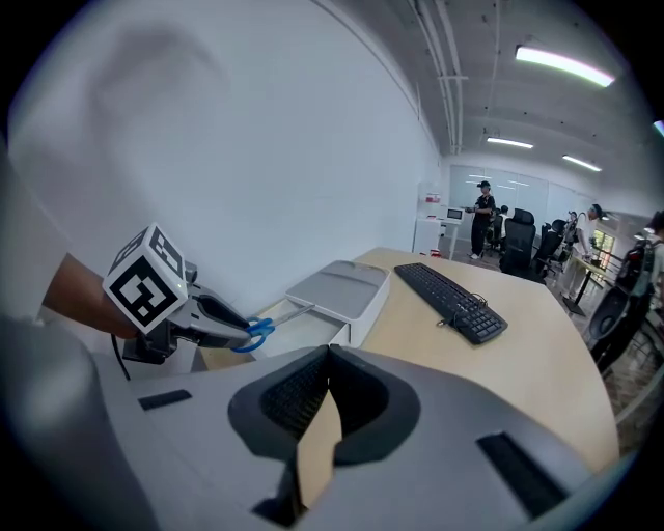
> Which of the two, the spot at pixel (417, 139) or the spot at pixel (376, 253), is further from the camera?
The spot at pixel (417, 139) is further away.
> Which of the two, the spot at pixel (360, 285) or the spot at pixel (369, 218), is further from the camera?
The spot at pixel (369, 218) is further away.
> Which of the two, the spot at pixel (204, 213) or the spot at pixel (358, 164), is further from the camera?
The spot at pixel (358, 164) is further away.
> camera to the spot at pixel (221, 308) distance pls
Maybe 206mm.
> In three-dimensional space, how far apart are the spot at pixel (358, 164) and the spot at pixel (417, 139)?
About 1478mm, straight-line.
